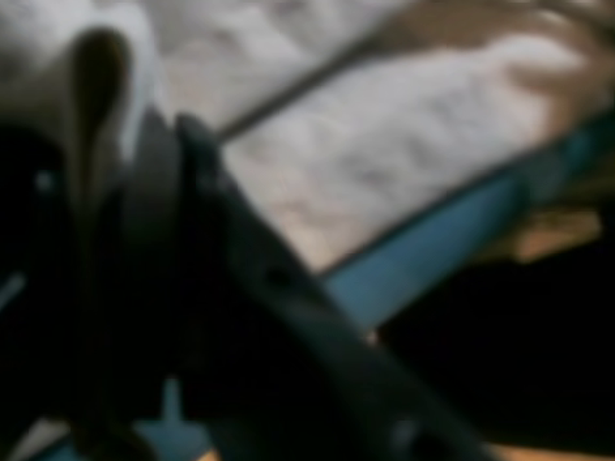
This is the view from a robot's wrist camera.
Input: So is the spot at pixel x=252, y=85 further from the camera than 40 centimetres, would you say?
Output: no
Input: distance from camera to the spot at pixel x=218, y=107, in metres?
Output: The depth is 0.251 metres.
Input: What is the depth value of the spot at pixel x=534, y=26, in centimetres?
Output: 35.2 centimetres.
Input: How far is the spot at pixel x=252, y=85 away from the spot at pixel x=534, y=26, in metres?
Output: It's about 0.154 metres.
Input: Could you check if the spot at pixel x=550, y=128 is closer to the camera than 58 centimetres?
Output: yes
